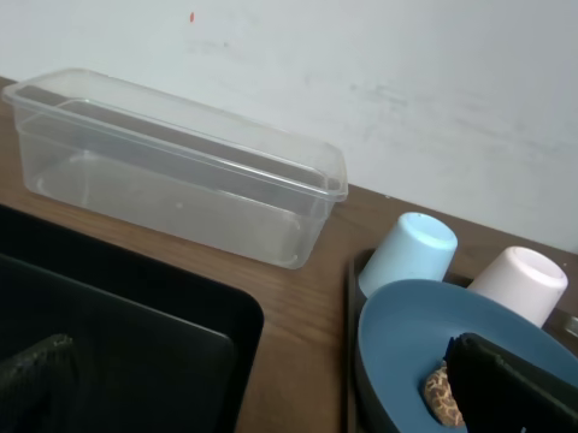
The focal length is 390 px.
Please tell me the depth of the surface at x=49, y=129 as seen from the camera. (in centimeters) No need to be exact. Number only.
33
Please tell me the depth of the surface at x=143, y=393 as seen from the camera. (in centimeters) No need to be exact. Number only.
24
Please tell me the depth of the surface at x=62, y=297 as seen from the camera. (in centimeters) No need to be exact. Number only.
28
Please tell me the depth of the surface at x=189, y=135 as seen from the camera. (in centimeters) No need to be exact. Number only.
45
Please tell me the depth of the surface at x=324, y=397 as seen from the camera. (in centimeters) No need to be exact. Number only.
28
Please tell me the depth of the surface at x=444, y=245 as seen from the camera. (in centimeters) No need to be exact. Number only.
35
